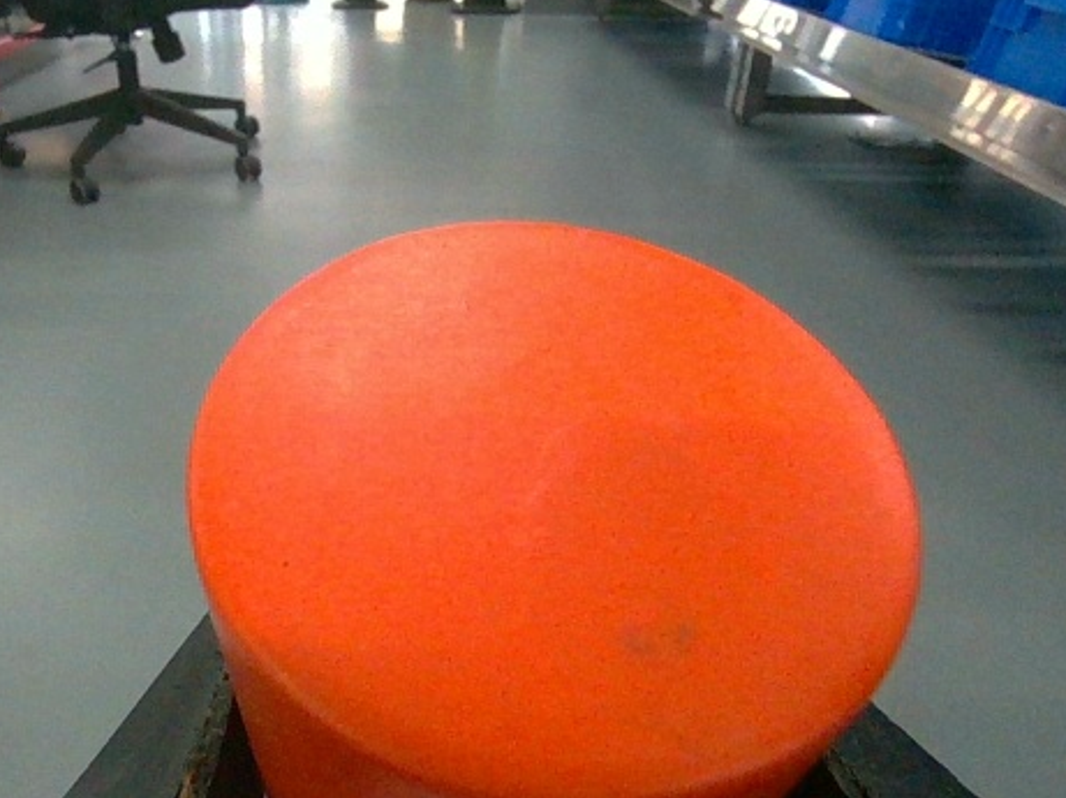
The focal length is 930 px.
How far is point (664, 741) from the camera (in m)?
0.06
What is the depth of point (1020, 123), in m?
1.26
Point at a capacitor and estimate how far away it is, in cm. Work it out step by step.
Position in the image: (558, 556)
Edges: (204, 585), (919, 585)
Apparent span = 919 - 204 = 715 px
Physical span ≈ 4.7 cm
Distance from the camera = focal length * physical span / apparent span = 930 * 4.7 / 715 = 6.1 cm
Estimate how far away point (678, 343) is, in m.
0.07
